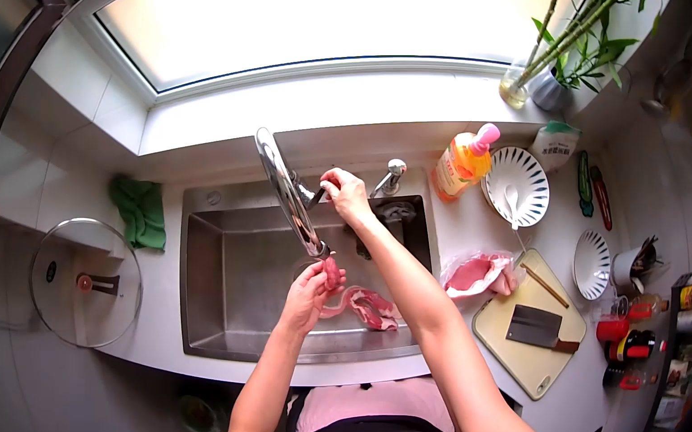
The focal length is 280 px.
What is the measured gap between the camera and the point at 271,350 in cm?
40.6

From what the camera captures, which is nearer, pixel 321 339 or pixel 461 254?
pixel 461 254

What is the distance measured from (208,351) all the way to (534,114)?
1.033 meters

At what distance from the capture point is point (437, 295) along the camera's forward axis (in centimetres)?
35.9

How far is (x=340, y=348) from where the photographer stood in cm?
70.8

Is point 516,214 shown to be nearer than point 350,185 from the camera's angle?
No

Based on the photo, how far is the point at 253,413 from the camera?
1.117 ft

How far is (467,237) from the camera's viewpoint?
1.997 ft

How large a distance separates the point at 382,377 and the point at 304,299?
1.008 feet

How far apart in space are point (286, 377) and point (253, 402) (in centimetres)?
7.3

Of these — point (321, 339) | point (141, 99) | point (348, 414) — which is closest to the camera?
point (348, 414)

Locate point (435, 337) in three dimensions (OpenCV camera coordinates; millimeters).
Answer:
(120, 161, 327)

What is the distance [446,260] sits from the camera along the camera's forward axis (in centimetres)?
61.8

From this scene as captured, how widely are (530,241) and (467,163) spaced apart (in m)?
0.345

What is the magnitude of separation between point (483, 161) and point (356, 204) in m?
0.280

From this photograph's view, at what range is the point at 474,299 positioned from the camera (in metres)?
0.581

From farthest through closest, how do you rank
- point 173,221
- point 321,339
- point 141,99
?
point 321,339 → point 173,221 → point 141,99

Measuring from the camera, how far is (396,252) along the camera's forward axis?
1.356 feet

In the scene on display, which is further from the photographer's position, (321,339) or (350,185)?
(321,339)

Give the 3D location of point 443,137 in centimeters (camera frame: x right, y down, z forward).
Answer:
(23.6, -18.3, 61.6)

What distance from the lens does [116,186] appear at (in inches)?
23.22

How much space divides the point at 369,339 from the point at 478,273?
0.357 metres

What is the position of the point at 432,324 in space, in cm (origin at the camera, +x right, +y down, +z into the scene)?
(11.8, 14.7, 34.1)
